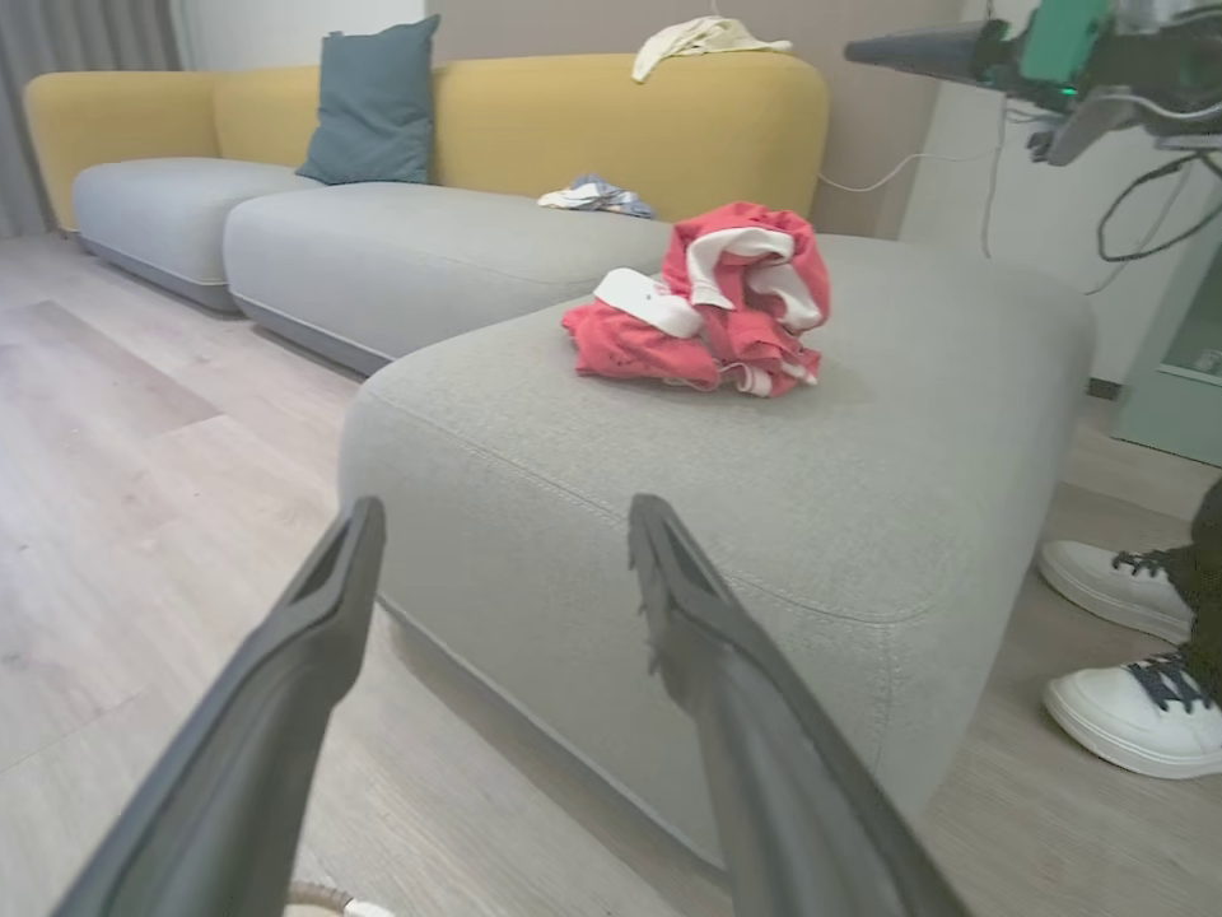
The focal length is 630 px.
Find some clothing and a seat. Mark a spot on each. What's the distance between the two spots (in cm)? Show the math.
Clothing: at (719, 307), depth ~ 48.5 cm
Seat: at (861, 484), depth ~ 41.8 cm
Difference in the image plane ~ 15.3 cm
Depth difference = 48.5 - 41.8 = 6.7 cm
Total distance = sqrt(difference in the image plane**2 + depth difference**2) = sqrt(15.3**2 + 6.7**2) = 16.7 cm
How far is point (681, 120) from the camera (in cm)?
130.3
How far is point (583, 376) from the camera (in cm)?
54.5
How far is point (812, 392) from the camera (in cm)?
51.2
